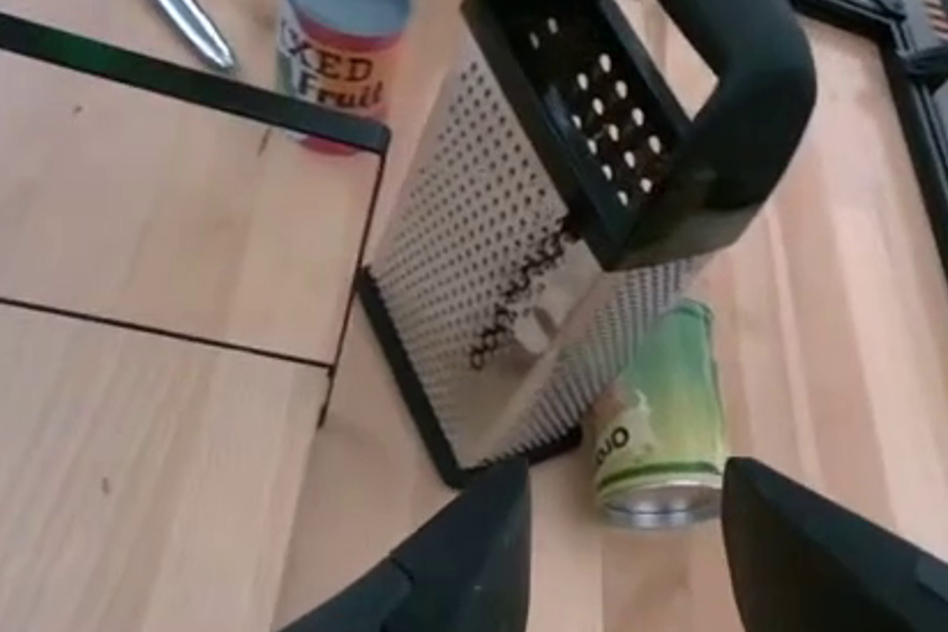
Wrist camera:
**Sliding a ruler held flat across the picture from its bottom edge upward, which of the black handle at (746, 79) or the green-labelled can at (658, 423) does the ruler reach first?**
the green-labelled can

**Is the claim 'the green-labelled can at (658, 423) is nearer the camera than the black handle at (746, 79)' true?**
no

